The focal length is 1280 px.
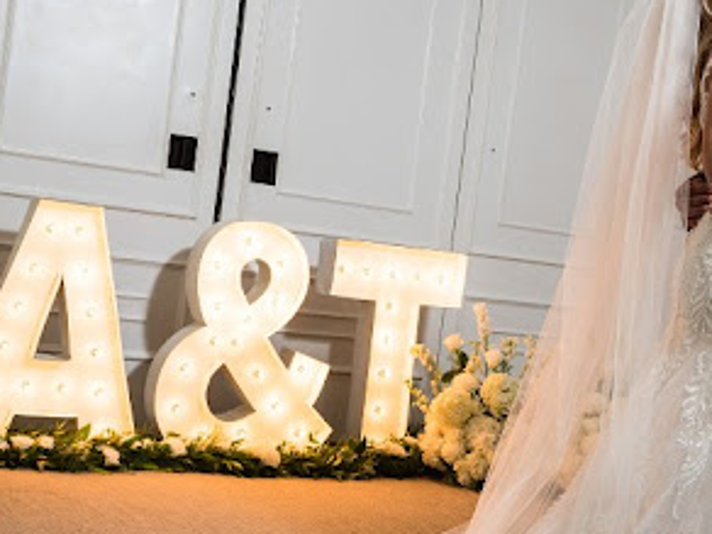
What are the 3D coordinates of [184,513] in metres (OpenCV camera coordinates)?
(-0.55, 0.80, 4.19)

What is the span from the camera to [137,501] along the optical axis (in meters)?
4.31

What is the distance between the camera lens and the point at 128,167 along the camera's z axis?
5440 mm

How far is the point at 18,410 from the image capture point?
188 inches

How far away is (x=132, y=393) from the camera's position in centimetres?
556

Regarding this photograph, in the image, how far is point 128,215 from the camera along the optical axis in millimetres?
5451

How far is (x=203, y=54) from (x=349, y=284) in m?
1.17

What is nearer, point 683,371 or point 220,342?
point 683,371

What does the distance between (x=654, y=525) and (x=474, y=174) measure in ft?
12.0

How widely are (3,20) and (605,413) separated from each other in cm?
336

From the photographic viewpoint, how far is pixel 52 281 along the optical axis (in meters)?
4.87

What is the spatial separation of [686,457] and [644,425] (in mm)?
118

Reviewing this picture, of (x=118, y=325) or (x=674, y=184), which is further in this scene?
(x=118, y=325)

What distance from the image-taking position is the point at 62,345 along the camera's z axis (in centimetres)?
536

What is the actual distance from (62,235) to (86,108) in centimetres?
71

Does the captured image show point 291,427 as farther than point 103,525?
Yes

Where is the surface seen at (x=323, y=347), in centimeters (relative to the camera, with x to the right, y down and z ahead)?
(-15, 37, 588)

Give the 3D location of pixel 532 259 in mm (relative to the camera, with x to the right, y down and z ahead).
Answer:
(880, -37, 6327)

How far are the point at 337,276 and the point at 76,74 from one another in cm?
134

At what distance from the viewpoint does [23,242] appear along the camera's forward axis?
190 inches

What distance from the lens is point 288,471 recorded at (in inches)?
202

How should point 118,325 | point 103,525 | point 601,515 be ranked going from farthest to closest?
point 118,325, point 103,525, point 601,515

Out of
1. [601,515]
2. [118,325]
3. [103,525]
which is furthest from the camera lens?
[118,325]
